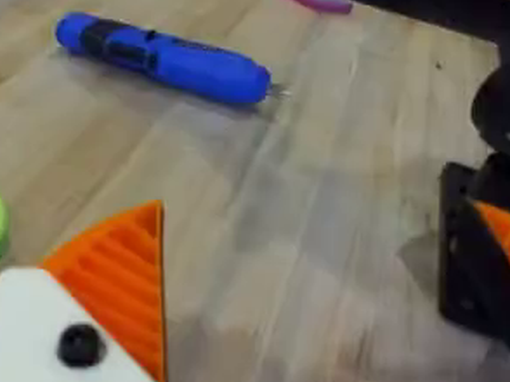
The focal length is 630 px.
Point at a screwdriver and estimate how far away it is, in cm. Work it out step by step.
Pixel: (160, 54)
Opposite edges: (56, 32), (271, 89)
Apparent size = √((271 - 56)² + (89 - 32)²) = 222 px
Actual size ≈ 21.0 cm
Depth = focal length · actual size / apparent size = 630 · 21.0 / 222 = 59.6 cm
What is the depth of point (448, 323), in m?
0.415
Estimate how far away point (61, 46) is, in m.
0.630
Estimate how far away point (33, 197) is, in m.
0.441
